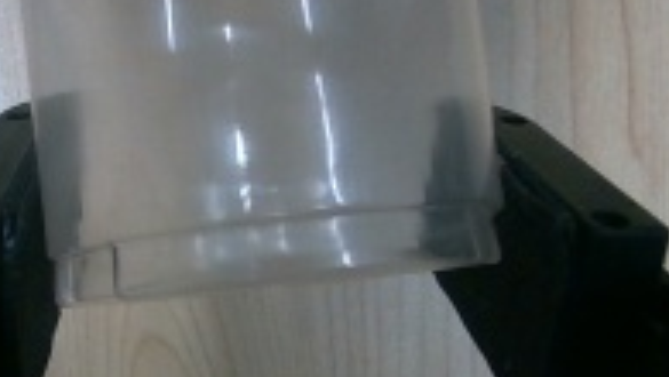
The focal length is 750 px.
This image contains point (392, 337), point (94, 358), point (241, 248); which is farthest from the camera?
point (392, 337)

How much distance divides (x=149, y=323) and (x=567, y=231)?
0.130 m

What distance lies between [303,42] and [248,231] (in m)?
0.019

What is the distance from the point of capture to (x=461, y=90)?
8.3cm

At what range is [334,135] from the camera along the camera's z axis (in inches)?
2.94

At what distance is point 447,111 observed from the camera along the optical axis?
82 mm

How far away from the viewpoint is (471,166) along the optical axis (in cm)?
8.3

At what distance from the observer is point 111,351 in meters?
0.183

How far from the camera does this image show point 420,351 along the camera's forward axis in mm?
207

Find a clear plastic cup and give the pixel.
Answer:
(252, 1)

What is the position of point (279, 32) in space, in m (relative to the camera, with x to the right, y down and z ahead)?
(-0.005, -0.015, 0.072)

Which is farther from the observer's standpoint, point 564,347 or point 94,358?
point 94,358

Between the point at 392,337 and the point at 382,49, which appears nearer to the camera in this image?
the point at 382,49

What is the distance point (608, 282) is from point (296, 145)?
32 mm

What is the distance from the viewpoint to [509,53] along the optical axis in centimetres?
19.4

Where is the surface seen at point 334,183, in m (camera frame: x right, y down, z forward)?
(0.000, -0.001, 0.074)

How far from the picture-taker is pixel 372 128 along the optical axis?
0.077m

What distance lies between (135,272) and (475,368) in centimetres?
15.6
